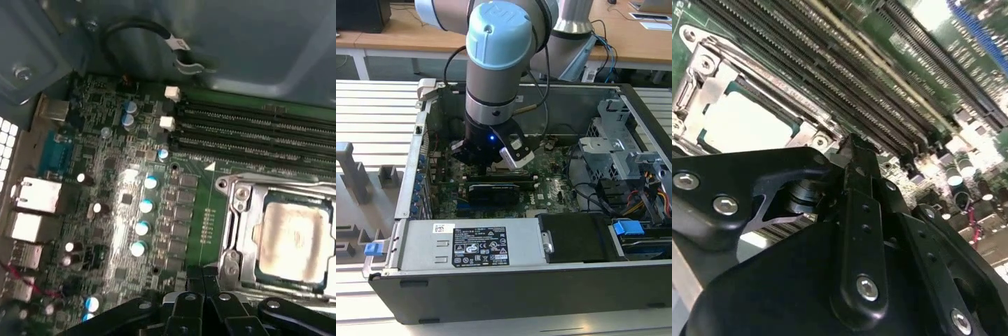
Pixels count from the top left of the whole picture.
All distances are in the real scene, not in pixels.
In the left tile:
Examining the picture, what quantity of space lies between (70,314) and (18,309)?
0.029 metres

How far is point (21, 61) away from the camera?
0.122m

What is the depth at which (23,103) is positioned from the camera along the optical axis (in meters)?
0.156

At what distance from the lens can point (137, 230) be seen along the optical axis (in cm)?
16.9

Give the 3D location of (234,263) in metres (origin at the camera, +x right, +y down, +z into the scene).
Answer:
(0.040, 0.057, 0.164)

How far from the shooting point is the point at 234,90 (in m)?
0.190

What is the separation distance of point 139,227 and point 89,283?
0.048m

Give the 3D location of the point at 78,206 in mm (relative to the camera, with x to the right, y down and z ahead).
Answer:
(-57, 25, 182)

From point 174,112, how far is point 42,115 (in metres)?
0.079

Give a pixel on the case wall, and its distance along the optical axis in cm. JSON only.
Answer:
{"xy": [276, 41], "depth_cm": 13.7}

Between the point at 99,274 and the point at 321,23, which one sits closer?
the point at 321,23

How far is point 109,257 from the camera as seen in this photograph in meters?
0.175

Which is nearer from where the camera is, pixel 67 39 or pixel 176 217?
pixel 67 39

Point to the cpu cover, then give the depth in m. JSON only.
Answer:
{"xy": [240, 231], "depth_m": 0.167}

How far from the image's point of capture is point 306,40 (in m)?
0.131

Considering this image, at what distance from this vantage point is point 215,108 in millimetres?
185

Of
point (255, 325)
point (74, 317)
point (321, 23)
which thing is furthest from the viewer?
point (74, 317)

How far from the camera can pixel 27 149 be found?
16.4cm

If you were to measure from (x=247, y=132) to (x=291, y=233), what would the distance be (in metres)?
0.069
